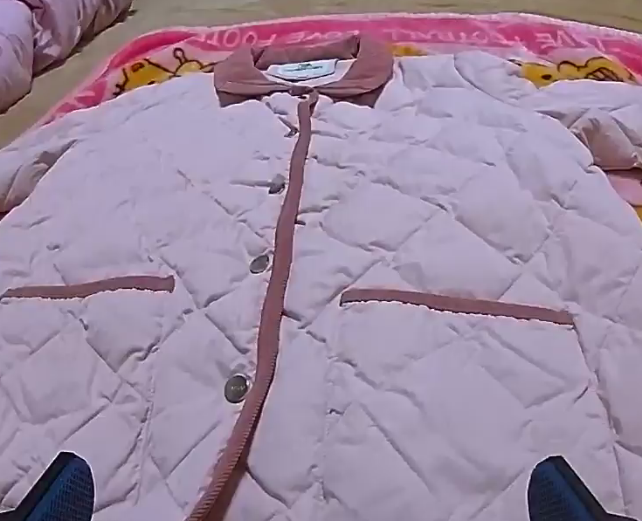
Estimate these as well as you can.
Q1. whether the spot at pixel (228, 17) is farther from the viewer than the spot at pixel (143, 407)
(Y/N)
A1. Y

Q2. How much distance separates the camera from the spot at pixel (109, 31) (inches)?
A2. 47.6 in

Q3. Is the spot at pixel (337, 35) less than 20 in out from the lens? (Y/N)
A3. N

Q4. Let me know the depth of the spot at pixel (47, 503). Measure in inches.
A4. 3.4 in

